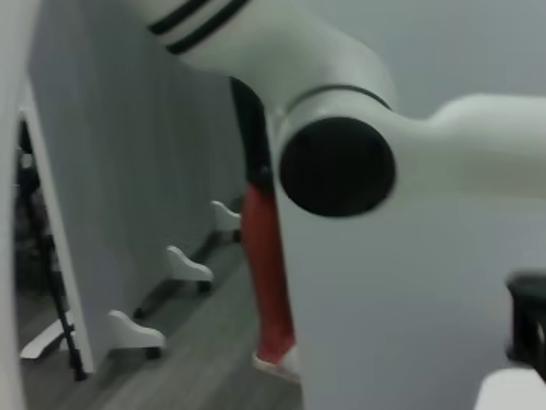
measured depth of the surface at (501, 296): 84.4 cm
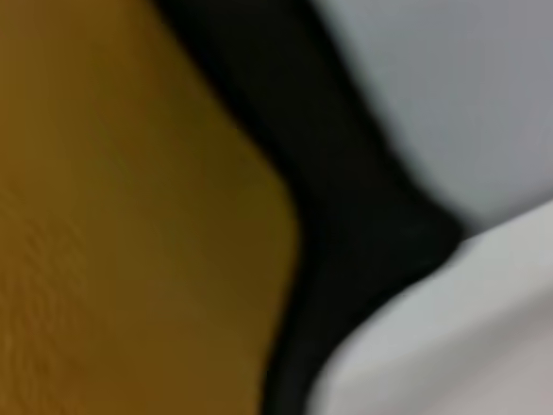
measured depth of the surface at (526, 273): 61.3 cm
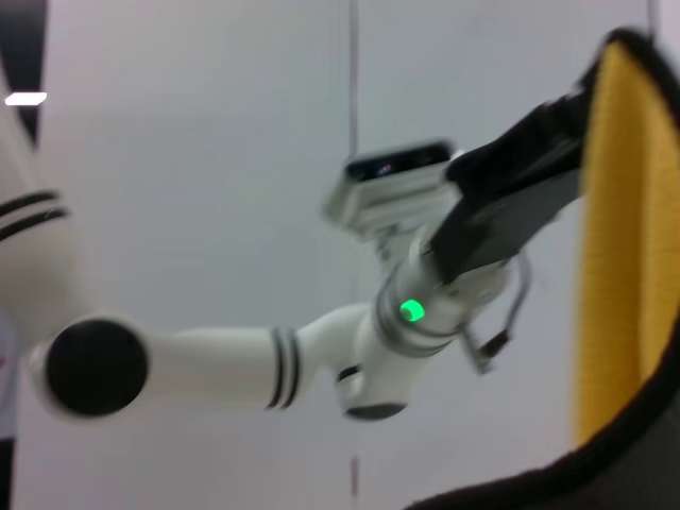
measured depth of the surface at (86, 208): 78.0 cm
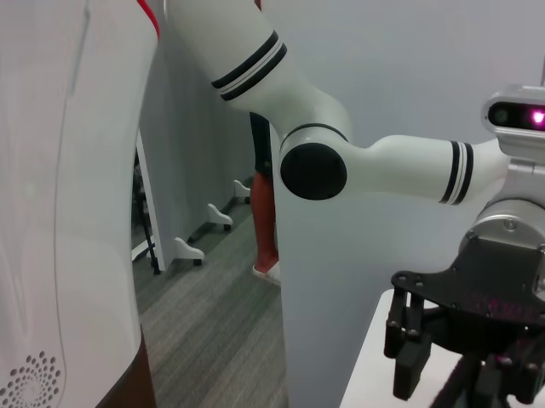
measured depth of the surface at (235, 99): 44.1 cm
